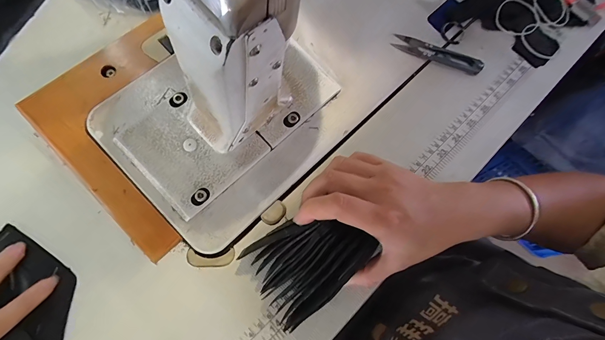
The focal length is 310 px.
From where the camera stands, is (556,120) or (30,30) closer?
(30,30)

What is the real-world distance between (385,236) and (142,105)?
0.813 feet

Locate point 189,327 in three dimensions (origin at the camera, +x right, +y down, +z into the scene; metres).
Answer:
(-0.094, 0.131, 0.260)

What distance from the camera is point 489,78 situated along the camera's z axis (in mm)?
343

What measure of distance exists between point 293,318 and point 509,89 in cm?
32.8

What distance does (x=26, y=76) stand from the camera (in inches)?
12.89

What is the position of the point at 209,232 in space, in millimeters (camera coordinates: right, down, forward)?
(-83, 56, 280)

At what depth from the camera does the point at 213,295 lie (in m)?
0.27

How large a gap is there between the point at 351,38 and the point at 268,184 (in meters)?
0.19

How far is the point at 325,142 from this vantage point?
315mm

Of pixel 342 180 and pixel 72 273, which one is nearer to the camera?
pixel 342 180

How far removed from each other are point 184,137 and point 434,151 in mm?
246

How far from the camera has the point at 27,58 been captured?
13.13 inches

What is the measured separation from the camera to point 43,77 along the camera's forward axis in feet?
1.08

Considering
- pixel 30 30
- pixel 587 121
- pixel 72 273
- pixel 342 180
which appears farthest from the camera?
pixel 587 121

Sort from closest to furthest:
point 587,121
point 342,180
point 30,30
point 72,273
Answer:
point 342,180 < point 72,273 < point 30,30 < point 587,121

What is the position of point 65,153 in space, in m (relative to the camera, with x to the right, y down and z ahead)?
(-0.214, -0.015, 0.283)

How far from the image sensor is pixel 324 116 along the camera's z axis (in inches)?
12.67

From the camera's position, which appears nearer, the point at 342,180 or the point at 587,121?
the point at 342,180

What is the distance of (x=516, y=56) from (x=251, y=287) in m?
0.38

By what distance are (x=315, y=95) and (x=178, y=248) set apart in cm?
19.4

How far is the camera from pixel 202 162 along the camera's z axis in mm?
283

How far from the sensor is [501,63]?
349 millimetres
